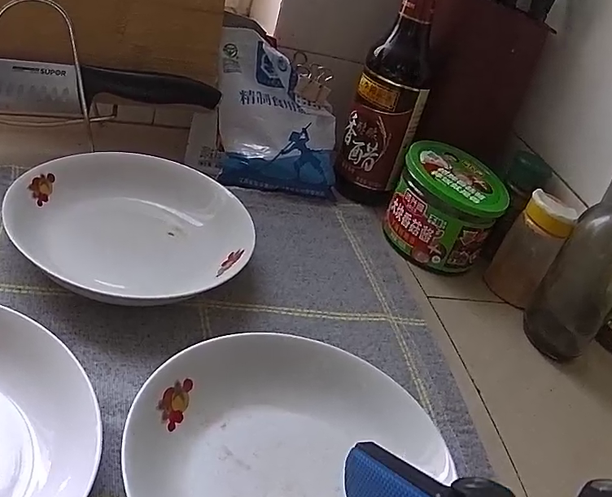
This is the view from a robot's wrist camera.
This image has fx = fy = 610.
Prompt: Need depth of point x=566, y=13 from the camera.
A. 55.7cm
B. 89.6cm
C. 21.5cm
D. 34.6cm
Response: A

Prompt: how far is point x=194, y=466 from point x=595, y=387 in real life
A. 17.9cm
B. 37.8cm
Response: B

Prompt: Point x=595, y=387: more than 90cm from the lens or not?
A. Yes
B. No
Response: B

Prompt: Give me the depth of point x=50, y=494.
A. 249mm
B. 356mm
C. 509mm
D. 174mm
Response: A

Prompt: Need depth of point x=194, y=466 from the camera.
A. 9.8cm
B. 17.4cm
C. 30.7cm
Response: C

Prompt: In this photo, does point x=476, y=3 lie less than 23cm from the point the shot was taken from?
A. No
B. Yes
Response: A

